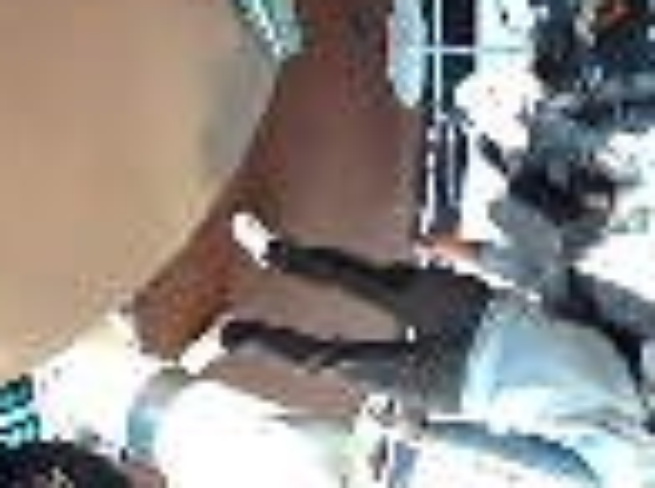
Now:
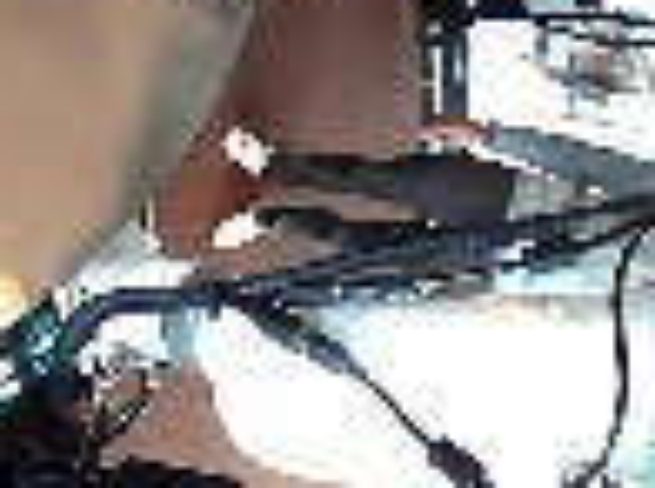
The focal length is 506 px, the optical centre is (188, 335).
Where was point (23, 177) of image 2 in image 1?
[20, 256]
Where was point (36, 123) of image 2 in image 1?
[41, 208]
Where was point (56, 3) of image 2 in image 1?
[77, 99]
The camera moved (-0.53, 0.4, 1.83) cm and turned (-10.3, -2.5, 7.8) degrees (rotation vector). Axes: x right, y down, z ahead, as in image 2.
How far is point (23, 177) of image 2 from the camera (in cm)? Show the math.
Same point in image 1: (20, 256)
Lens distortion: too large to triangulate
Depth by eye ≈ 34.7 cm
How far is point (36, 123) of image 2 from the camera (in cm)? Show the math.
Same point in image 1: (41, 208)
Lens distortion: too large to triangulate
Depth by eye ≈ 34.2 cm
